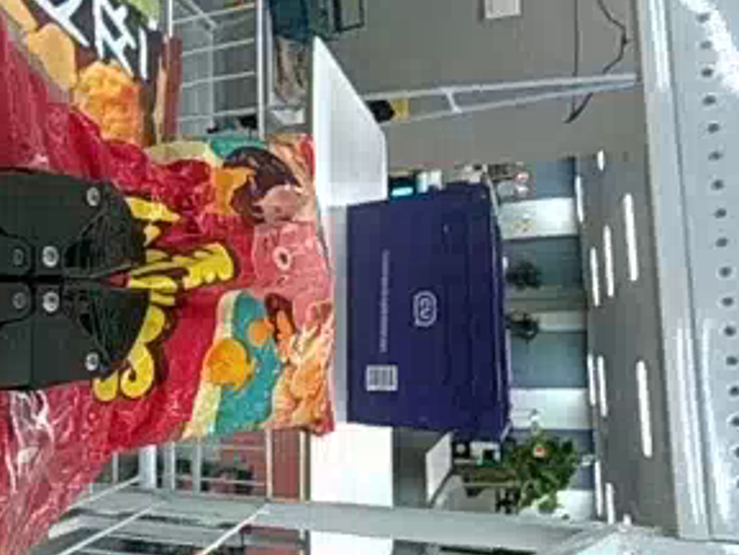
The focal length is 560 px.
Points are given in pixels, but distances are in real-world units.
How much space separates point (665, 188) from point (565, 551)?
210 millimetres

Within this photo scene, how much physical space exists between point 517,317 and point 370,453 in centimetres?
781.2

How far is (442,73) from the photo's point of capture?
212.8cm

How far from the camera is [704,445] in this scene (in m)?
0.321

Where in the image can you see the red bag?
[278, 260]

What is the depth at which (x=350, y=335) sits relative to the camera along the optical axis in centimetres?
124.8

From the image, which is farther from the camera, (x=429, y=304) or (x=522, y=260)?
(x=522, y=260)

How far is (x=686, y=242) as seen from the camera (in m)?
0.329

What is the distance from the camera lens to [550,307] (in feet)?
28.440

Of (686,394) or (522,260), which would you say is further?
(522,260)

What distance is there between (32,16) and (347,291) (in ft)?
3.346

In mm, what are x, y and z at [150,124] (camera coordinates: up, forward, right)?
(103, 366, -148)

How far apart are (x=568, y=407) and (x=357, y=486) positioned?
791.3cm

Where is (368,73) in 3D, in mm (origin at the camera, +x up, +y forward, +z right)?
(814, 2219, -9)

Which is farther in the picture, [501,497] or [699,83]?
[501,497]

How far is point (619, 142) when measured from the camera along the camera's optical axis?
2.174 meters

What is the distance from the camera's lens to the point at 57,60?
0.283 metres

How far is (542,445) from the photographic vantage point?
8.378 m
